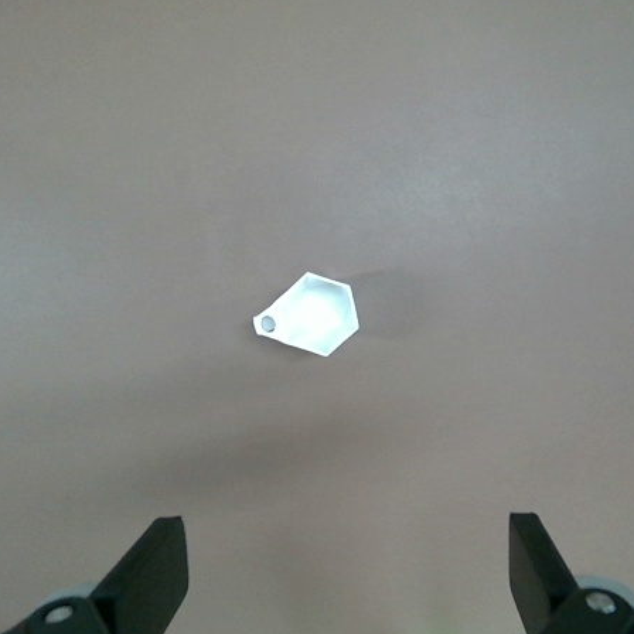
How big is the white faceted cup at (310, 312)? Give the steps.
Physical span ≈ 10.0 cm
Opposite edges: (275, 301), (359, 328)
Span in pixels = √((359 − 275)² + (328 − 301)²) = 88 px
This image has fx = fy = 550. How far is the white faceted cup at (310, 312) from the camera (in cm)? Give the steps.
Distance = focal length × physical span ÷ span in pixels = 550 × 10.0 ÷ 88 = 62.5 cm
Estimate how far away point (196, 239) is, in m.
0.644
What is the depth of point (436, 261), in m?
0.650
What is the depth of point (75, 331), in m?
0.656
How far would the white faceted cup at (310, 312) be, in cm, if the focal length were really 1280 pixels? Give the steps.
Distance = focal length × physical span ÷ span in pixels = 1280 × 10.0 ÷ 88 = 145.5 cm
